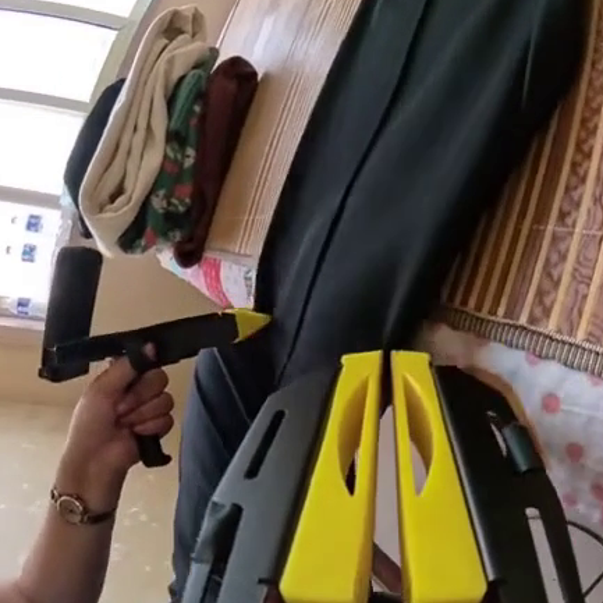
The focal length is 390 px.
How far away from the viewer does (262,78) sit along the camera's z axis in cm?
57.3

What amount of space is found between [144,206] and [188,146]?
104 millimetres

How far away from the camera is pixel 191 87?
531 millimetres

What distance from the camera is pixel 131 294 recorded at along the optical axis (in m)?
1.539

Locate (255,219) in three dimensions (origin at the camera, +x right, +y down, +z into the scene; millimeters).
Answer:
(-52, -91, 438)

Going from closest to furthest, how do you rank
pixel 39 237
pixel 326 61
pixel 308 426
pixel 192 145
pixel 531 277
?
pixel 308 426 → pixel 531 277 → pixel 326 61 → pixel 192 145 → pixel 39 237

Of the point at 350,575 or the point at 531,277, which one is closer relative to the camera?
the point at 350,575

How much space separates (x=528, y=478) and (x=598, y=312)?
0.081m

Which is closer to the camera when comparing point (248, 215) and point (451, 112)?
point (451, 112)

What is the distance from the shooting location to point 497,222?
0.163 m

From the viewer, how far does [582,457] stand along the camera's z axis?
0.110 meters

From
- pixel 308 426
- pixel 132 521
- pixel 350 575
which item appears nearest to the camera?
pixel 350 575

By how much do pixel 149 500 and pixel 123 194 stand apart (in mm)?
968

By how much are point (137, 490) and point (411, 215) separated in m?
1.279

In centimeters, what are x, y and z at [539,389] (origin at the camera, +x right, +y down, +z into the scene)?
(9.1, 3.2, 12.9)

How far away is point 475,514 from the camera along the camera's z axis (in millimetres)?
61

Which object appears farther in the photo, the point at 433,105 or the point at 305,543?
the point at 433,105

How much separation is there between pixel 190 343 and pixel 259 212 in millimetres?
187

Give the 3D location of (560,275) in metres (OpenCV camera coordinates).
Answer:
(0.098, -0.013, 0.129)

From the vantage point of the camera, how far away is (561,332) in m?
0.123

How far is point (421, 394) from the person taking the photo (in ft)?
0.313

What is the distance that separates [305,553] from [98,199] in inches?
22.04

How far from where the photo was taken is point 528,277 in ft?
0.466
